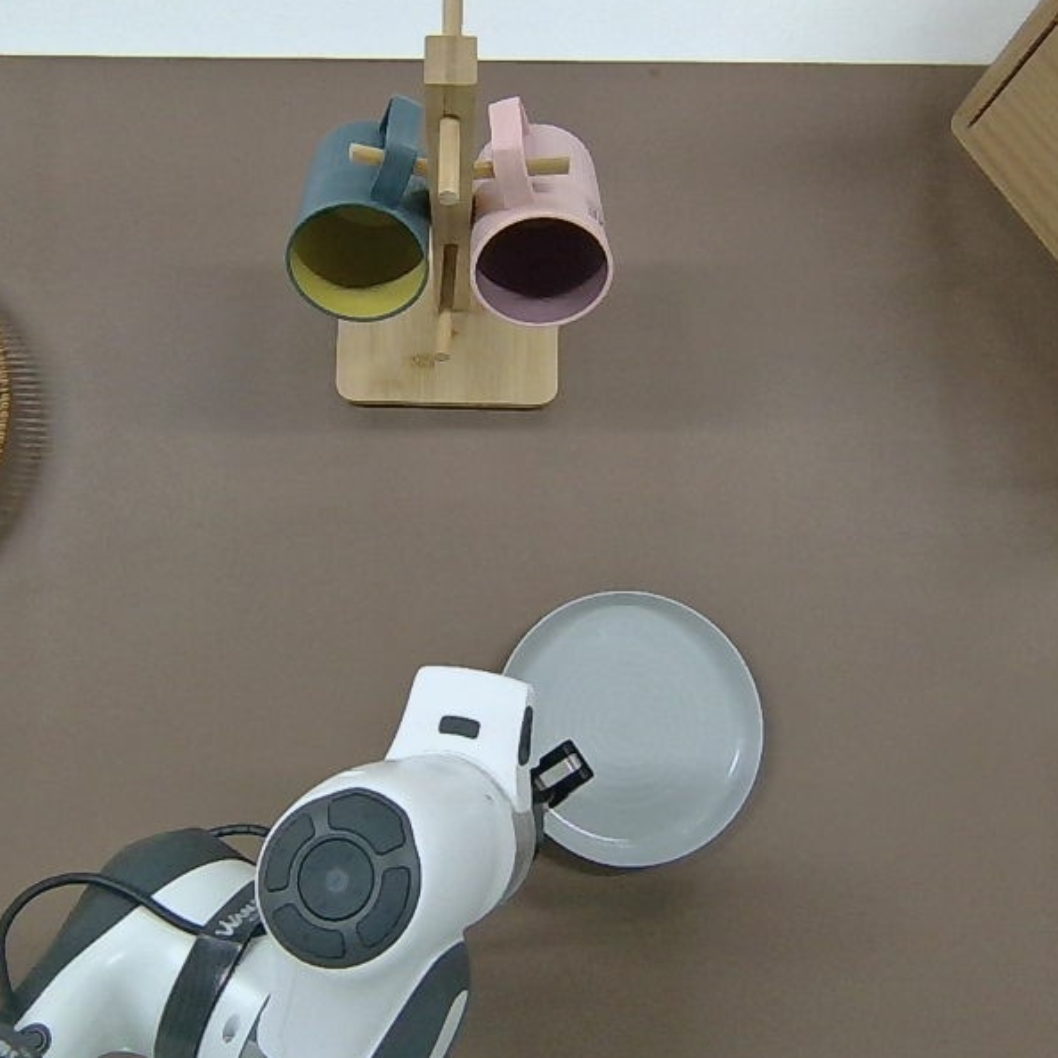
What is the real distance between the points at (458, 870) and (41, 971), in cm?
18.5
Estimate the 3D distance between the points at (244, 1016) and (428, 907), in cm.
10.2
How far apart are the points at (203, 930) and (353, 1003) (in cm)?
8.6
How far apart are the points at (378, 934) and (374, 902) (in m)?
0.012
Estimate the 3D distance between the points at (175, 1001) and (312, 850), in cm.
10.8
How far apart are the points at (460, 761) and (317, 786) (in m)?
0.114
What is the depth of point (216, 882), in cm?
57.3
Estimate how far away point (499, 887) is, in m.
0.605
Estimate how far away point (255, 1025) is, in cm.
53.0
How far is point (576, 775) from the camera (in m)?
0.747
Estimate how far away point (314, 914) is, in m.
0.497
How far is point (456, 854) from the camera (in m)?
0.528
